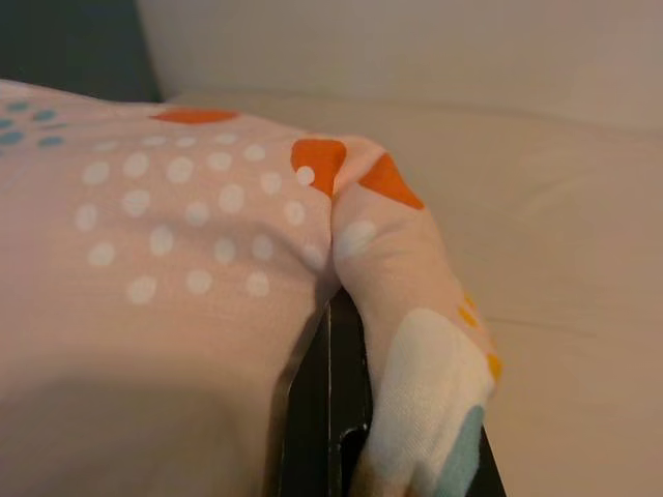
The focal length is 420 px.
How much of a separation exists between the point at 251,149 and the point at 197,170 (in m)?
0.02

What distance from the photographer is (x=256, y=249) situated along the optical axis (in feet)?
0.32

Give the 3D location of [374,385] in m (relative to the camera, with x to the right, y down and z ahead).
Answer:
(0.007, 0.023, 0.067)

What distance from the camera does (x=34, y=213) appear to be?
0.289ft

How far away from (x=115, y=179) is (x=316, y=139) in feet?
0.19

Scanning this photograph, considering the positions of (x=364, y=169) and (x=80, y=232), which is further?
(x=364, y=169)

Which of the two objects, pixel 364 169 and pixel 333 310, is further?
pixel 364 169

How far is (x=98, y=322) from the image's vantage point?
79 millimetres

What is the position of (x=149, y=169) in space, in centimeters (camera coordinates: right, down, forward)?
(-4.4, -1.8, 9.9)

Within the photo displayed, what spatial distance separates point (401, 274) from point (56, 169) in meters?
0.08

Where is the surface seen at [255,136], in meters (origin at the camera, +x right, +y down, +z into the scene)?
(-0.023, -0.031, 0.121)

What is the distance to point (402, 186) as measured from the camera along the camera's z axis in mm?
116

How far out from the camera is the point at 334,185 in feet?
0.37

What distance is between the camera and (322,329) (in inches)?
3.21

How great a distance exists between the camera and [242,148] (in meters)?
0.11

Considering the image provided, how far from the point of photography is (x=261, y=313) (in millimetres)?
91

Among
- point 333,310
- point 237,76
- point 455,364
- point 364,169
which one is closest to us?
point 455,364

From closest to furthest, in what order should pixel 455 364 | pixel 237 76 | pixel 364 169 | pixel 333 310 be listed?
1. pixel 455 364
2. pixel 333 310
3. pixel 364 169
4. pixel 237 76

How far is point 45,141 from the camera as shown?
0.11 metres

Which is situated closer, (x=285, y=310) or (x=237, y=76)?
(x=285, y=310)

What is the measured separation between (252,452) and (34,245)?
2.37 inches

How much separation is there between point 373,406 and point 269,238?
0.05m
